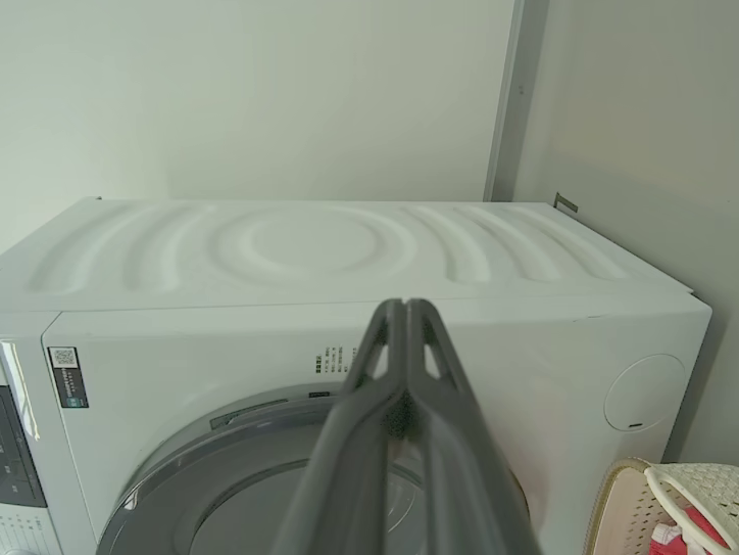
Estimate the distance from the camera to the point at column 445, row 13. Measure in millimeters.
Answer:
693 mm
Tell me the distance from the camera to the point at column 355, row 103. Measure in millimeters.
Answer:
725 mm
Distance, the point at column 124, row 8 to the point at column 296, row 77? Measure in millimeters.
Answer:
230 mm
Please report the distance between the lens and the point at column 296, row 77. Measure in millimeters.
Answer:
690 mm
